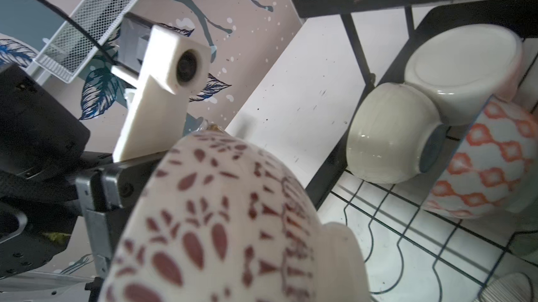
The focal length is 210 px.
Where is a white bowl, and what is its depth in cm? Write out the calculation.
Location: (396, 137)
Edge pixels: (354, 118), (437, 154)
Apparent span = √((437 − 354)² + (154 − 118)²) = 90 px
Physical span ≈ 9.2 cm
Distance = focal length × physical span / apparent span = 210 × 9.2 / 90 = 21.5 cm
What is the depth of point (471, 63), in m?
0.23
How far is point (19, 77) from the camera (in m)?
0.13
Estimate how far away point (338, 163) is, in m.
0.30
